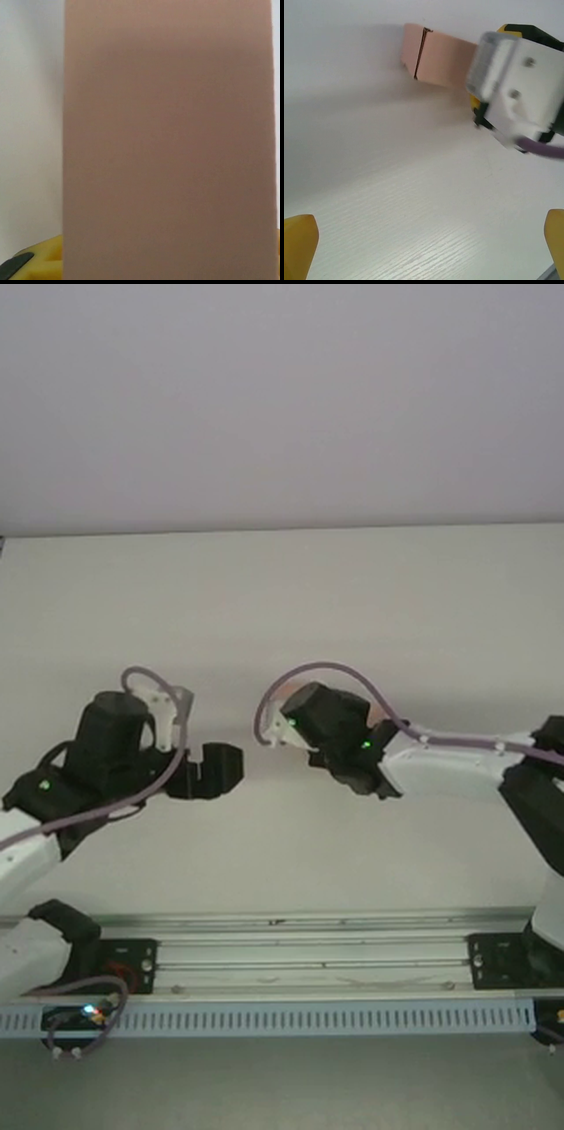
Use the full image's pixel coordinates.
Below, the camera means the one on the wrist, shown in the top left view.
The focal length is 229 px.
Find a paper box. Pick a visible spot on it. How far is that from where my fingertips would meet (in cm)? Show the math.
Where the fingertips would meet: pixel (172, 226), depth ≈ 9.4 cm
Paper box: pixel (169, 134), depth ≈ 5.1 cm
Ahead = object depth - fingertip depth = 5.1 - 9.4 = -4.3 cm
Right of the fingertips ≈ -0.1 cm
Down from the fingertips ≈ -3.7 cm
Total distance = √(ahead² + right² + down²) = √((-4.3)² + (-0.1)² + (-3.7)²) = 5.7 cm
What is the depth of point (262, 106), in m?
0.052
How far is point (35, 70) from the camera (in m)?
0.101
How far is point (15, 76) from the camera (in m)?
0.095
